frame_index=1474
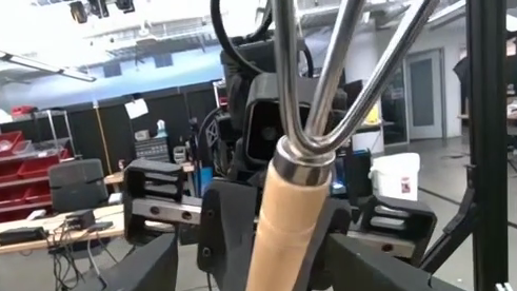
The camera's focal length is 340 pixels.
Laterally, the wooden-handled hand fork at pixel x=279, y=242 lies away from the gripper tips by 0.7 cm right.
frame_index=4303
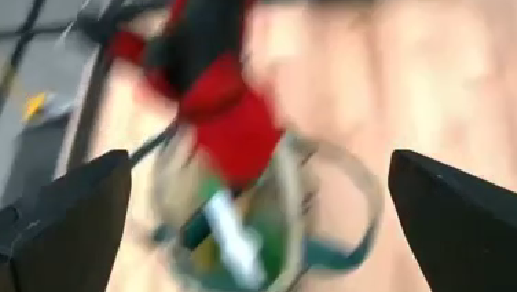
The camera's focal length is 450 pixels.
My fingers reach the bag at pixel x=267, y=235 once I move 2.7 cm right, 19.3 cm down and 22.8 cm forward.
